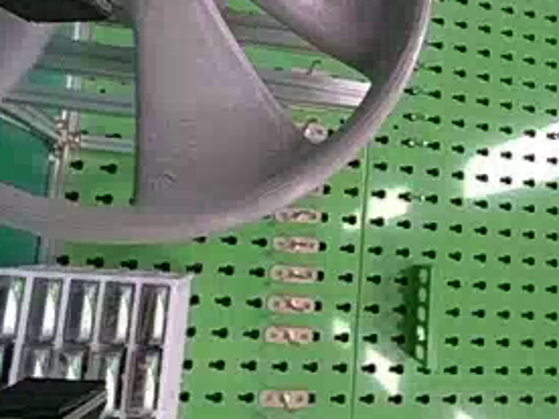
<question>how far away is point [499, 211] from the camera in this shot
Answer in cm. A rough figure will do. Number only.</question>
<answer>78</answer>
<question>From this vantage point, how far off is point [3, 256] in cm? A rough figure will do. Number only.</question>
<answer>61</answer>
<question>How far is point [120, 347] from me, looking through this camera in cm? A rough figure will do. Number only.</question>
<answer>56</answer>
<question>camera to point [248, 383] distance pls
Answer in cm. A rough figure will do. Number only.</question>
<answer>72</answer>
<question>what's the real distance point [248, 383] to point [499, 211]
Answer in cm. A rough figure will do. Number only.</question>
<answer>54</answer>
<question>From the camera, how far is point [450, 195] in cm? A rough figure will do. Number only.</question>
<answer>78</answer>
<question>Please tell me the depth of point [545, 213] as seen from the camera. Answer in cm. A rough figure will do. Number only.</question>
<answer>79</answer>
